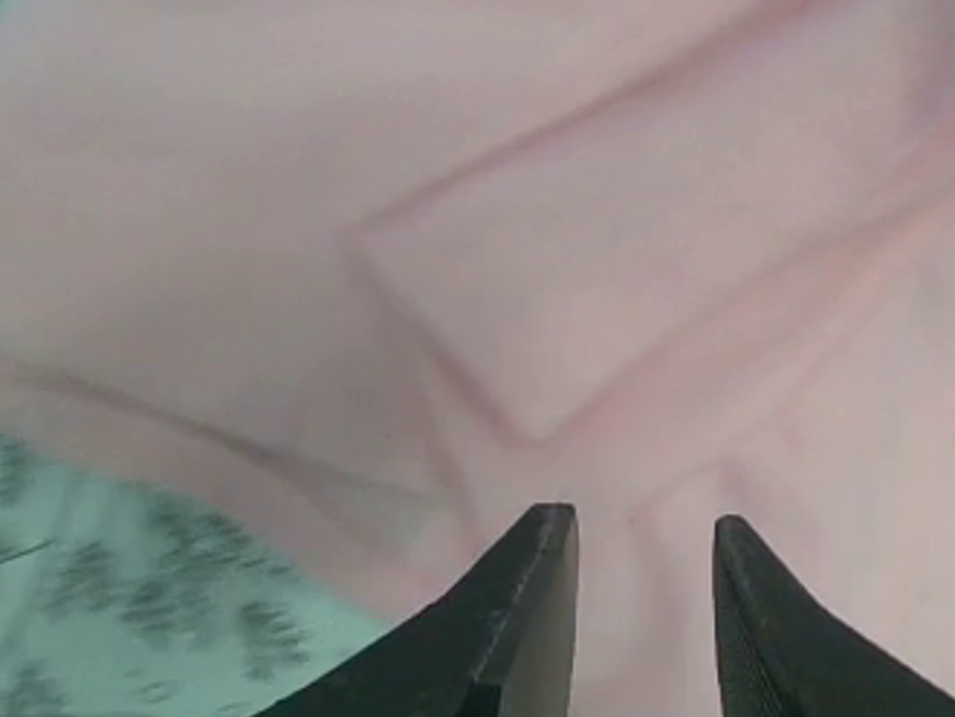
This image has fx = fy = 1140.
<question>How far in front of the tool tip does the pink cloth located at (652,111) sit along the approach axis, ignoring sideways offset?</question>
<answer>about 10.1 centimetres</answer>
